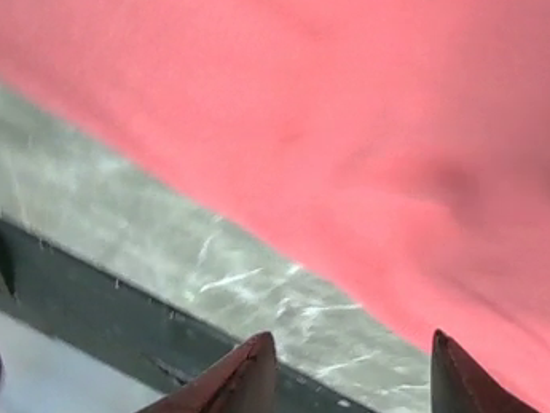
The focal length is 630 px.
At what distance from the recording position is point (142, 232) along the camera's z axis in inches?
11.70

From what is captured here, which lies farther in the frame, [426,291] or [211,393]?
[426,291]

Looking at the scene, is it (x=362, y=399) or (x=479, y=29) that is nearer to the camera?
(x=479, y=29)

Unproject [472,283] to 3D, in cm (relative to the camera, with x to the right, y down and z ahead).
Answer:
(6.8, 2.6, 20.8)

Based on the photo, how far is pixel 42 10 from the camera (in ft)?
0.727

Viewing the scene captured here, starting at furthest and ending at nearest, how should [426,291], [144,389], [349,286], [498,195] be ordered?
[144,389] > [349,286] > [426,291] > [498,195]

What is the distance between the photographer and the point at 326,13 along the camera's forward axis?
0.542 ft

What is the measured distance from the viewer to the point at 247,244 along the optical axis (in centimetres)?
26.1

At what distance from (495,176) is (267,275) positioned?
12.4 cm

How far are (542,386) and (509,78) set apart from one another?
137 mm

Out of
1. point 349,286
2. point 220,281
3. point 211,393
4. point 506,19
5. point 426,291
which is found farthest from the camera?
point 220,281

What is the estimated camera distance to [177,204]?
26.5 centimetres

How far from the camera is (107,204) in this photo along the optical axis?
11.59 inches

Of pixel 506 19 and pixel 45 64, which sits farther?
pixel 45 64

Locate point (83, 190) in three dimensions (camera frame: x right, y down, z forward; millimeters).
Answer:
(-83, -6, 295)

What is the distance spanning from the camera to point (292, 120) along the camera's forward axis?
0.198 metres

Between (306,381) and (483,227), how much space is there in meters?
0.170

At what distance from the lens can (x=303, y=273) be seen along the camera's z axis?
256mm

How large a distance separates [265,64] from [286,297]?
119 millimetres

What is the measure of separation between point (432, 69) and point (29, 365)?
49.3cm

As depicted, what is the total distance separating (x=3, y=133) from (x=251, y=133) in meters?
0.136

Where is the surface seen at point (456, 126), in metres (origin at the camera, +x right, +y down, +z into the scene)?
(0.049, -0.022, 0.167)

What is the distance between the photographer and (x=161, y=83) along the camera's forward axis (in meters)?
0.217
